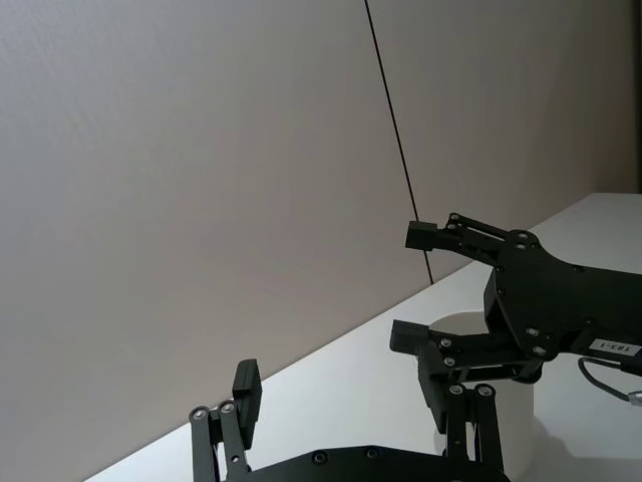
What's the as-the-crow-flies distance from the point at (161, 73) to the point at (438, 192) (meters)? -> approximately 0.411 m
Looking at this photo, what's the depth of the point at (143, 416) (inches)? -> approximately 17.8 in
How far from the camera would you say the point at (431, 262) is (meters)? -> approximately 0.619 m
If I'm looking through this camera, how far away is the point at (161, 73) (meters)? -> approximately 0.412 m
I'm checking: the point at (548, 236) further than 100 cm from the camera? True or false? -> false
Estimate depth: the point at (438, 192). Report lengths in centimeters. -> approximately 60.6 cm
